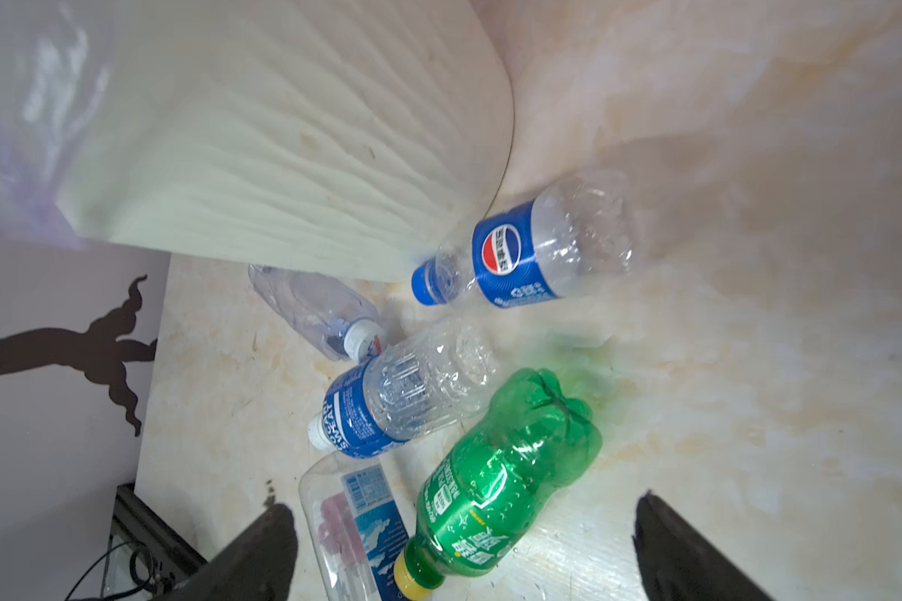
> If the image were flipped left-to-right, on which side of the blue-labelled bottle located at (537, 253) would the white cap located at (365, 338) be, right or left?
right
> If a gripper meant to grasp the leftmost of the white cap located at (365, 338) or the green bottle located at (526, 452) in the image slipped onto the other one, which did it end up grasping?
the green bottle
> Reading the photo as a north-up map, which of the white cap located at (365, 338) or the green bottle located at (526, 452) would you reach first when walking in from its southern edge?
the green bottle
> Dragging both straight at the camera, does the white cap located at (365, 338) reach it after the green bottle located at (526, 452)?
yes
